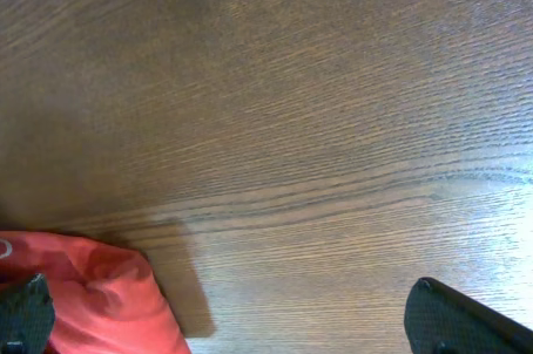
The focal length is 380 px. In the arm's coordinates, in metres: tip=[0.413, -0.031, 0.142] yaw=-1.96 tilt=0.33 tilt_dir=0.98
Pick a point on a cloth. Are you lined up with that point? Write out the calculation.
Cloth: at (116, 331)
Spot straight below the gripper: (312, 129)
Gap right in the image ≈ -0.123 m
Gap up in the image ≈ -0.154 m
Image right, in the arm's axes = (cos(yaw), sin(yaw)) = (cos(-1.96), sin(-1.96)) = (-0.379, -0.925)
Image up, in the arm's axes = (-sin(yaw), cos(yaw)) = (0.925, -0.379)
Move = gap right * image right + gap up * image up = -0.123 * (-0.379, -0.925) + (-0.154) * (0.925, -0.379) = (-0.096, 0.172) m
New position = tip + move = (0.413, -0.031) + (-0.096, 0.172) = (0.317, 0.141) m
Distance to move = sqrt((-0.096)^2 + 0.172^2) = 0.197 m
Lined up (within 0.02 m)? 0.197 >= 0.02, so no
